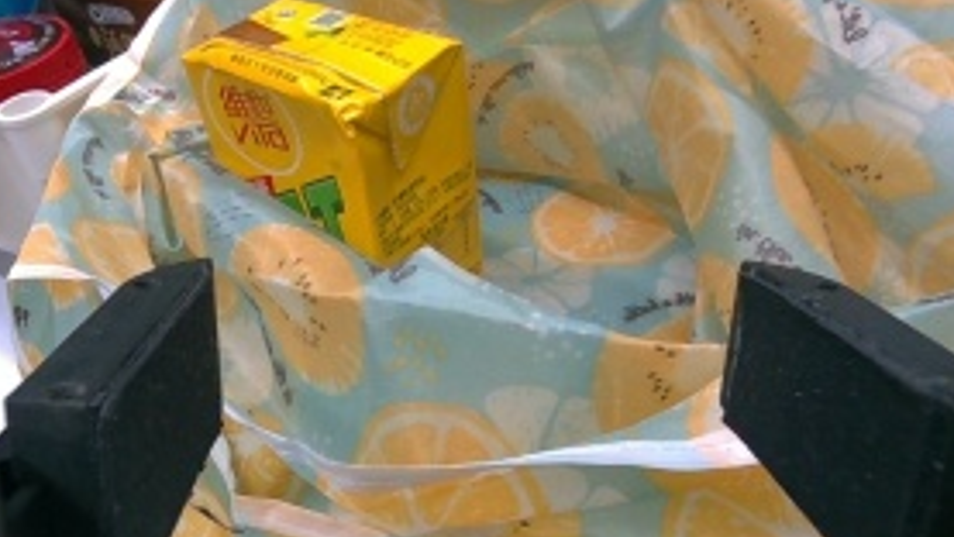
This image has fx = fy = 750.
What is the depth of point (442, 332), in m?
0.15
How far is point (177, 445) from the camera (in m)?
0.08
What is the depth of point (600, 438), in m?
0.14
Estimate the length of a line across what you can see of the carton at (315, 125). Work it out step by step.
Real span ≈ 7.6 cm
Edge pixels: (195, 95), (473, 165)
Span in the image = √((473 − 195)² + (165 − 95)²) = 287 px
